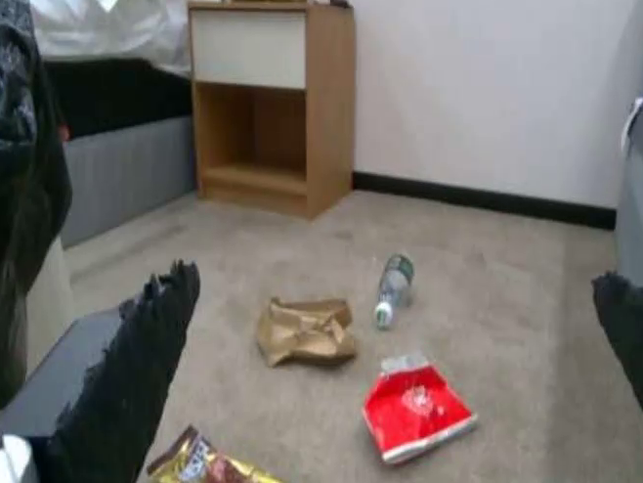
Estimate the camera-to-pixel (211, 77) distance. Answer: 143.6 cm
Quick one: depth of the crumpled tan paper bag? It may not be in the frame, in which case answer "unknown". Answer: 78.5 cm
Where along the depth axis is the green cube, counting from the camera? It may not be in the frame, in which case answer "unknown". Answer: unknown
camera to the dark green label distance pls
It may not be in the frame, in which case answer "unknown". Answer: 94.3 cm
